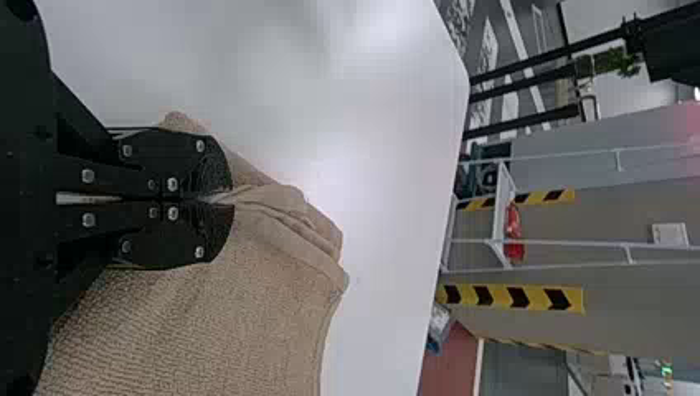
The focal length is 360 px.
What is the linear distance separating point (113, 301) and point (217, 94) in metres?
0.150

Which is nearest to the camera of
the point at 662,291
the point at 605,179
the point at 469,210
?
the point at 662,291

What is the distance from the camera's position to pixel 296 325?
27.9cm

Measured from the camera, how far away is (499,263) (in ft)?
6.651

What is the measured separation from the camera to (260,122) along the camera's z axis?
28.8cm

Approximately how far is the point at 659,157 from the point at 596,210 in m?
0.421

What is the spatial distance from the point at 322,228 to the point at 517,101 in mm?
4777

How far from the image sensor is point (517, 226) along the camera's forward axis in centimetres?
193.8

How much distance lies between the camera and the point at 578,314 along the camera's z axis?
5.951 ft

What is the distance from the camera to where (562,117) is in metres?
1.859

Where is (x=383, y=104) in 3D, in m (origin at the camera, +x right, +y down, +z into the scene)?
(0.035, -0.114, 0.447)

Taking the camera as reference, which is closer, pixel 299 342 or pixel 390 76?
pixel 299 342

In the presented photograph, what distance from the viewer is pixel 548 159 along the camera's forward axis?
228.7 cm

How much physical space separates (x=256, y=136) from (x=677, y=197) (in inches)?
87.23

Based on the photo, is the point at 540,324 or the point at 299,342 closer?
the point at 299,342

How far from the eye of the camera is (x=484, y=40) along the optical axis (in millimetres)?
3680

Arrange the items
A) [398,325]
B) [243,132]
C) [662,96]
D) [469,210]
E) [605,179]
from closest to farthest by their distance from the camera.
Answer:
1. [243,132]
2. [398,325]
3. [605,179]
4. [469,210]
5. [662,96]

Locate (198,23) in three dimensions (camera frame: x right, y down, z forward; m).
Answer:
(-0.111, -0.123, 0.254)

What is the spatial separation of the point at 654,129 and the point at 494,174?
0.902 meters

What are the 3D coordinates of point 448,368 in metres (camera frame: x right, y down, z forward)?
(0.603, 1.121, 2.317)

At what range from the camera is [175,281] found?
0.210 m

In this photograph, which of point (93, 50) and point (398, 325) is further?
point (398, 325)

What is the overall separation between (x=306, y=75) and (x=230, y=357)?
0.247 metres
